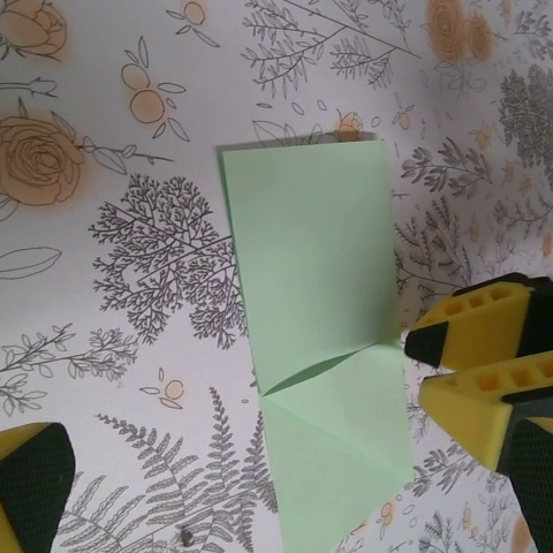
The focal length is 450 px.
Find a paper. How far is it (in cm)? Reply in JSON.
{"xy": [311, 230], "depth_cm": 20.9}
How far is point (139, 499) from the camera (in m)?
0.160
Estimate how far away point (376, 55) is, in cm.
23.3
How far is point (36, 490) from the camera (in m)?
0.082
